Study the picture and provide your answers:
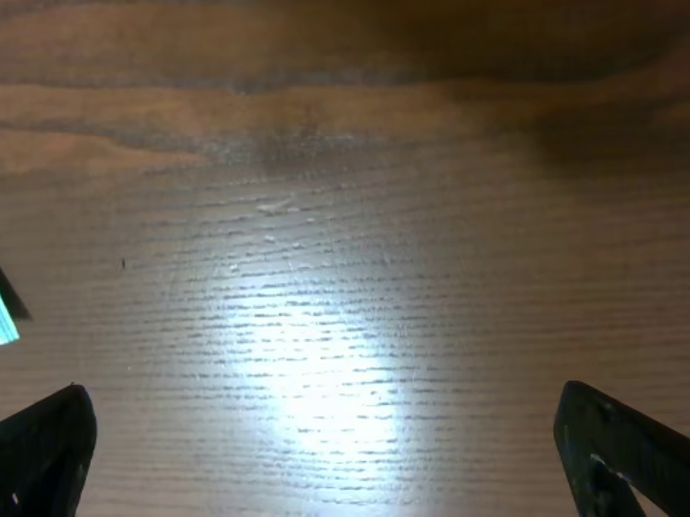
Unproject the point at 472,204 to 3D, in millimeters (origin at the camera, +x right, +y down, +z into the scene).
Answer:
(41, -17, 152)

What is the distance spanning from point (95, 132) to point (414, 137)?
0.346 feet

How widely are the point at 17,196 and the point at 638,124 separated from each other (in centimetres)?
20.6

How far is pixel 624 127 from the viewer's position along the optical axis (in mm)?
142

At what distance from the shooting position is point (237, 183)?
0.15 m

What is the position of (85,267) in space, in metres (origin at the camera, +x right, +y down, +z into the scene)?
(-0.096, 0.003, 0.167)

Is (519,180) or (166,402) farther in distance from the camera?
(166,402)

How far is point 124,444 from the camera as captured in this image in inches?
7.61

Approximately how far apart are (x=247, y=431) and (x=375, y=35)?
15.3 centimetres

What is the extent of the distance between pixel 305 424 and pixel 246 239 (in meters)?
0.08

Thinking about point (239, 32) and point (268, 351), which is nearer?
point (239, 32)

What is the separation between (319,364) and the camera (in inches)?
6.87

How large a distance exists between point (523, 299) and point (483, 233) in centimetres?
2.8

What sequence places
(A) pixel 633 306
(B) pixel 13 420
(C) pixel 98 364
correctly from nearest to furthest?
(B) pixel 13 420, (A) pixel 633 306, (C) pixel 98 364

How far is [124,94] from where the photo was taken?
146mm

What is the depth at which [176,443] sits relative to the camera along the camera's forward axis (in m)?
0.19

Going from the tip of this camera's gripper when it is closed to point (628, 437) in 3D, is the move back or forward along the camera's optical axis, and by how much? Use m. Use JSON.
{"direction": "back", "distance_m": 0.018}

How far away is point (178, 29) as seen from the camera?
0.14m

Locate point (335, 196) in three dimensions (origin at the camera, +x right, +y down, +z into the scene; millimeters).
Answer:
(-3, -21, 154)

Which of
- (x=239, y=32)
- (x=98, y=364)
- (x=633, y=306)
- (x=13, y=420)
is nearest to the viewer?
(x=13, y=420)

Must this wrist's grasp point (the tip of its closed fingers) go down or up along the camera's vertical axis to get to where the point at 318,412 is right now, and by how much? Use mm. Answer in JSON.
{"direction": "down", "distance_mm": 26}

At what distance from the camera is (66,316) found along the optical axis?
174mm

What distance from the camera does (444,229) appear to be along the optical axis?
0.510ft

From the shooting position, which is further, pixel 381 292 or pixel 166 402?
pixel 166 402

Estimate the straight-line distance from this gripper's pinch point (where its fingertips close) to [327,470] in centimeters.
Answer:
10.9

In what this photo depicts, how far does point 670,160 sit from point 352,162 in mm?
95

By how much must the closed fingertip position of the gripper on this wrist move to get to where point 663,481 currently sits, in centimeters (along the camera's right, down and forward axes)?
(5.2, -0.2, -2.5)
